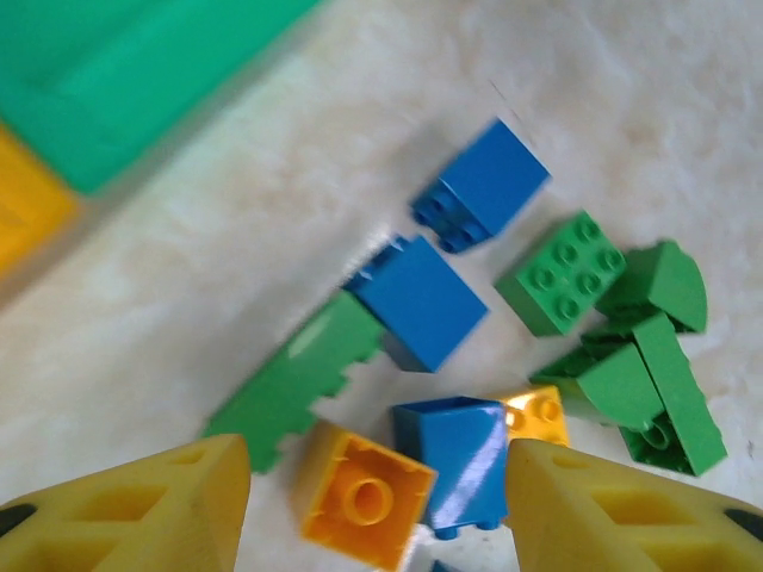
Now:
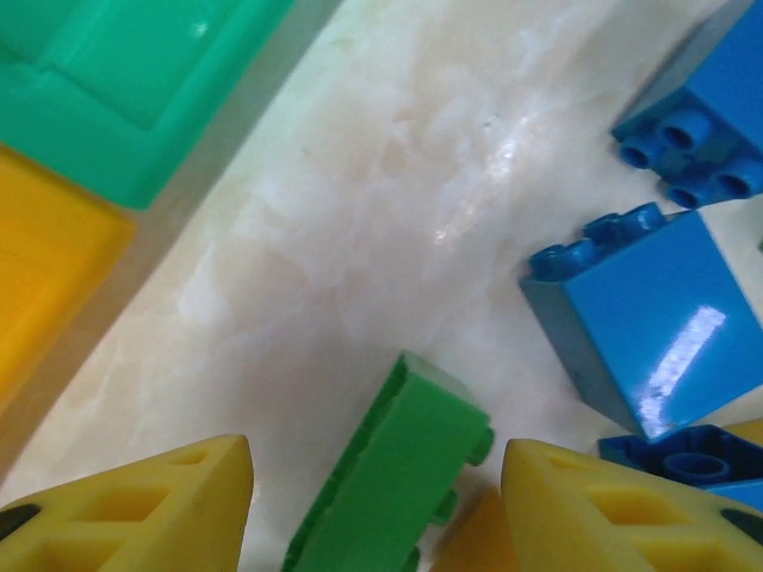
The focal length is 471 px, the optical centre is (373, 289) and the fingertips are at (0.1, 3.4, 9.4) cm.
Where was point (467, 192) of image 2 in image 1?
[318, 228]
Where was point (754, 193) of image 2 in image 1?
[476, 243]
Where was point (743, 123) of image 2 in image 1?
[466, 202]
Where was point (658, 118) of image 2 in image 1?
[429, 195]
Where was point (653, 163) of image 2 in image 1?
[430, 223]
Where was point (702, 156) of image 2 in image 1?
[453, 220]
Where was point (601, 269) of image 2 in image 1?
[380, 279]
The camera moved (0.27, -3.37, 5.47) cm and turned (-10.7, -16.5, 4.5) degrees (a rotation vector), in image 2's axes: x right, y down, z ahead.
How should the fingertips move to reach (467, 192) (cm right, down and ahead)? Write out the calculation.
Match in image 1: (318, 228)
Lens distortion: small
Without the rotation = (318, 228) rotated by (10.7, 16.5, -4.5) degrees = (447, 133)
Parallax in y = 133 - 192 = -59 px
Pixels from centre = 133 - 289 = -156 px
Depth = (focal length · move down - pixels from centre · move ahead) / parallax = (471 · (-3.37) - (-156) · 5.47) / (-59) = (-1587.27 - (-853.32)) / (-59) = -733.95 / (-59) = 12.4 cm
Right of the camera = (x - centre x) · depth / focal length = (467 - 373) · 12.4 / 471 = 2.5 cm
Down from the camera = (y - centre y) · depth / focal length = (192 - 289) · 12.4 / 471 = -2.6 cm
From the fingertips = (right, down, depth) - fingertips = (2.5, -2.6, 12.4) - (0.1, 3.4, 9.4) = (2.4, -6.0, 3.0) cm
Between the fingers? no
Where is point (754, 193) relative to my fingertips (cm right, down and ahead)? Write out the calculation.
Match in image 1: (476, 243)
Lens distortion: small
Without the rotation = (476, 243) rotated by (10.7, 16.5, -4.5) degrees = (632, 125)
Parallax in x = 632 - 754 = -122 px
Pixels from centre = 632 - 373 = 259 px
Depth = (focal length · move right - pixels from centre · move ahead) / parallax = (471 · 0.27 - 259 · 5.47) / (-122) = (127.17 - 1416.73) / (-122) = -1289.56 / (-122) = 10.6 cm
Right of the camera = (x - centre x) · depth / focal length = (754 - 373) · 10.6 / 471 = 8.6 cm
Down from the camera = (y - centre y) · depth / focal length = (193 - 289) · 10.6 / 471 = -2.2 cm
From the fingertips = (right, down, depth) - fingertips = (8.6, -2.2, 10.6) - (0.1, 3.4, 9.4) = (8.5, -5.6, 1.2) cm
Between the fingers? no
